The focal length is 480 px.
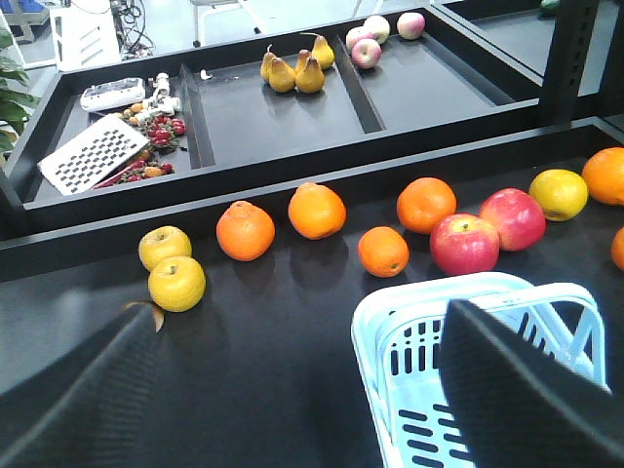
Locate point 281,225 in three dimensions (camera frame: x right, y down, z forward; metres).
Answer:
(-0.034, 0.022, 0.852)

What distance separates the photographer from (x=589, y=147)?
2.909ft

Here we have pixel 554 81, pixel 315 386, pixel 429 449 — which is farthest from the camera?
pixel 554 81

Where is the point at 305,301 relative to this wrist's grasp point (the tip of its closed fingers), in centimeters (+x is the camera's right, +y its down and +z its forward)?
(0.7, 10.0, 59.0)

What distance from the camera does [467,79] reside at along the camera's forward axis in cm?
121.3

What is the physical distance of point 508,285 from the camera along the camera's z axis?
51.5cm

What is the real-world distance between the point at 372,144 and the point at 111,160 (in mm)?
552

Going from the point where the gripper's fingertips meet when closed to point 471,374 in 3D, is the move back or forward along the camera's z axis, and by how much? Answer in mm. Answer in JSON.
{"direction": "back", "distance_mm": 28}

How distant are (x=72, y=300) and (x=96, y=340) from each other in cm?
73.1

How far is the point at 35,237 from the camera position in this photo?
0.797m

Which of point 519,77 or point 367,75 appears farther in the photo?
point 367,75

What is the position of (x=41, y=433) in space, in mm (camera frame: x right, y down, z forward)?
(-36, 31, 69)

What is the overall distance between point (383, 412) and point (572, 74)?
700 millimetres

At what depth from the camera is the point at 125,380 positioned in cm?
9.1

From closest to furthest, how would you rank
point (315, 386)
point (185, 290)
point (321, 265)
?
1. point (315, 386)
2. point (185, 290)
3. point (321, 265)

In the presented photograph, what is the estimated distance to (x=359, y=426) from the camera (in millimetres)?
558

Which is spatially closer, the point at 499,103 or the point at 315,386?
the point at 315,386

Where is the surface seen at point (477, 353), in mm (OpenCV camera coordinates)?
(33, 26, 90)

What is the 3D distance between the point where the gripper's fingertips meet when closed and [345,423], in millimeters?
492

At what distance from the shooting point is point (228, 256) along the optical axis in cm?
80.5

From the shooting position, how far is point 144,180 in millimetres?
894

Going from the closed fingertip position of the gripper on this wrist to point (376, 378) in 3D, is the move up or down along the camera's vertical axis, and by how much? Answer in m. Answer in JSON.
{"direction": "down", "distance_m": 0.112}

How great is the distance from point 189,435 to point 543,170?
2.417 feet

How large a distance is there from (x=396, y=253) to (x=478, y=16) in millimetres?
1139

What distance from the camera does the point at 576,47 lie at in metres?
0.800

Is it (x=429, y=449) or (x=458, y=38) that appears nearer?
(x=429, y=449)

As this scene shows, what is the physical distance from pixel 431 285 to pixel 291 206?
0.329 m
